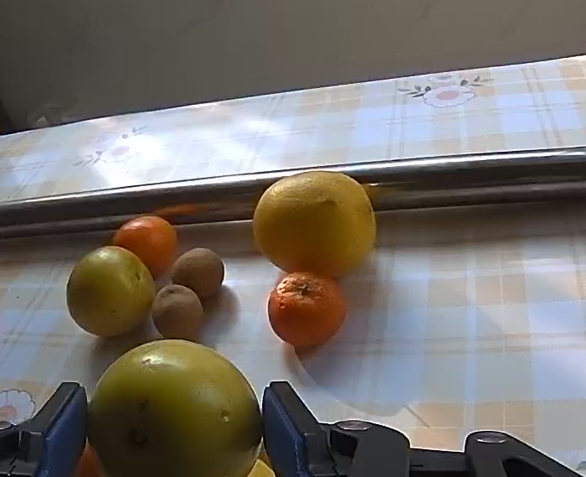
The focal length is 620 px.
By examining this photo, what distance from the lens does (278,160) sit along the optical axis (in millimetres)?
484

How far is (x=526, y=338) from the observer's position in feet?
0.97

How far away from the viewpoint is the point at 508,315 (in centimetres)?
30.9

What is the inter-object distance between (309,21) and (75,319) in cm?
147.6

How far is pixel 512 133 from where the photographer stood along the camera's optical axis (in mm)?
440

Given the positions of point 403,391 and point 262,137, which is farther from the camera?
point 262,137

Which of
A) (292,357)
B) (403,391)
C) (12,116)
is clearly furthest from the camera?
(12,116)

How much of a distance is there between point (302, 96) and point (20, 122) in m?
1.74

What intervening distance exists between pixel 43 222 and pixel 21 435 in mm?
403

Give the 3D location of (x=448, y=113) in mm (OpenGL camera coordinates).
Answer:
(126, 98, -484)

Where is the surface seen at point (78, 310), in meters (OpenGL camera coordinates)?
(-0.123, -0.042, -0.343)

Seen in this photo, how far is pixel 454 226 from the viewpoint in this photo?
0.37 metres

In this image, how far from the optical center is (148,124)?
0.60m

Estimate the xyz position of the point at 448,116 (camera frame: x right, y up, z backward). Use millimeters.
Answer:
(125, 96, -481)

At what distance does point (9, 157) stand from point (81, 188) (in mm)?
168

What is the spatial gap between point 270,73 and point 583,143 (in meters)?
1.46

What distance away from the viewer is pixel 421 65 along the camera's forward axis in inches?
66.48

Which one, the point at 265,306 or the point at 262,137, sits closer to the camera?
the point at 265,306

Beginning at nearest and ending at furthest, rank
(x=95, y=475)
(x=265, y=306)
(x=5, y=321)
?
(x=95, y=475), (x=265, y=306), (x=5, y=321)

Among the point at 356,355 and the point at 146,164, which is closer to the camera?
the point at 356,355

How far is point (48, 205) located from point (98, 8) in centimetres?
147.8

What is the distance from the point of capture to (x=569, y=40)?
5.093 feet

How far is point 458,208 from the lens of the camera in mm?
384
